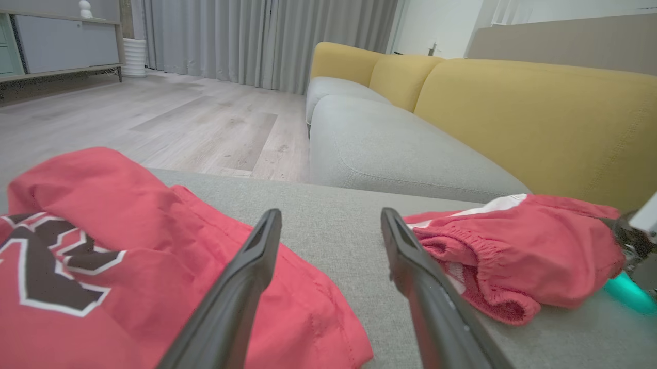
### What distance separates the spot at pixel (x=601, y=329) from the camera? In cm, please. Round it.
The depth is 20 cm.

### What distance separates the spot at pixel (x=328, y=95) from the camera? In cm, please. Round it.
The depth is 144 cm.

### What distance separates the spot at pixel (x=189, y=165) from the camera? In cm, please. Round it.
The depth is 112 cm.

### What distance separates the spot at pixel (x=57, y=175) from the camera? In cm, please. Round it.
The depth is 17 cm.

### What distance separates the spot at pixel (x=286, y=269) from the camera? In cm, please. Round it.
The depth is 19 cm.

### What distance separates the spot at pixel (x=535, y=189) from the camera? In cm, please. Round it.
The depth is 69 cm.

